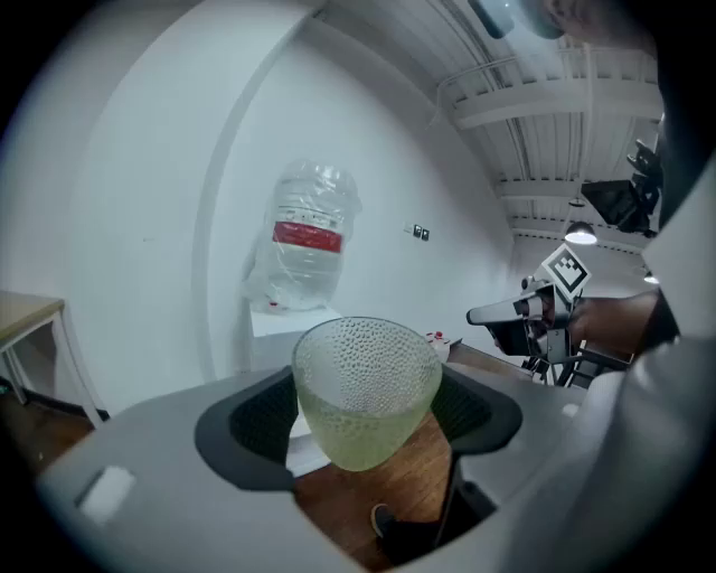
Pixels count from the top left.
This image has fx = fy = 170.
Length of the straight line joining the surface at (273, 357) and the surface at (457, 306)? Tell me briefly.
About 86.2 in apart.
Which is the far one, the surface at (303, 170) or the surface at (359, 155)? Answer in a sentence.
It would be the surface at (359, 155).
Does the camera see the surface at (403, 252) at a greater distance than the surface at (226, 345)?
Yes.
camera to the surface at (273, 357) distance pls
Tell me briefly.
Roughly 15.6 in from the viewpoint.
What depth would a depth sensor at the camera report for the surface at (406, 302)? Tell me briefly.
Around 54.7 in.
